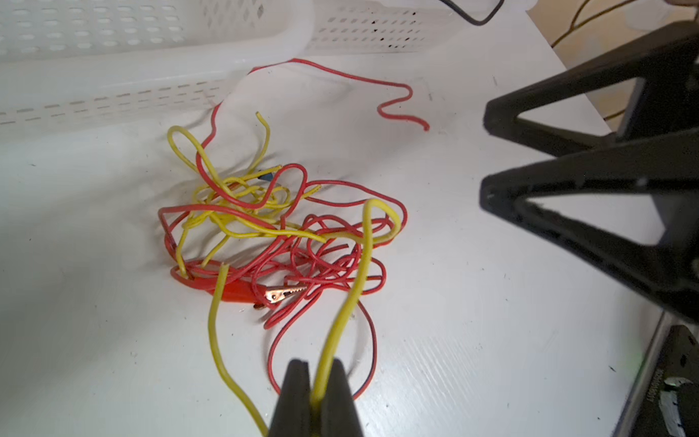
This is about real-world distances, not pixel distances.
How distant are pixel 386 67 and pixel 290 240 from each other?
0.209m

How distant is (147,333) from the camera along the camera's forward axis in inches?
7.63

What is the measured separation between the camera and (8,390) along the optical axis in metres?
0.160

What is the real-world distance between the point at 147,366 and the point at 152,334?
0.016m

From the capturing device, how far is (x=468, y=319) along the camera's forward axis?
1.007 feet

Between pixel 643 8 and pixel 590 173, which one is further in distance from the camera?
pixel 643 8

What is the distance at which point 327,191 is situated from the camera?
0.275m

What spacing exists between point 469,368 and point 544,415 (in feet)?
0.267

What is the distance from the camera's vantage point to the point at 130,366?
7.34 inches

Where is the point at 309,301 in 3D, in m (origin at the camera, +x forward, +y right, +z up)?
(0.242, -0.029, -0.054)

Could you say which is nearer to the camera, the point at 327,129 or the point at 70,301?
the point at 70,301

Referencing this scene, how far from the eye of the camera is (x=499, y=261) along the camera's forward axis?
1.124 ft

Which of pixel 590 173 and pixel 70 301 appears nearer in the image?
pixel 590 173

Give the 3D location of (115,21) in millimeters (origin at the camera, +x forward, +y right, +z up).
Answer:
(223, -174, 137)

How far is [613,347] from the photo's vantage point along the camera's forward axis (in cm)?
38.2

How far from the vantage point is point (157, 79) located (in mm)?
131

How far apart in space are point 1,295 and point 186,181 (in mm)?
112

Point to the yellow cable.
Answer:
[358,284]
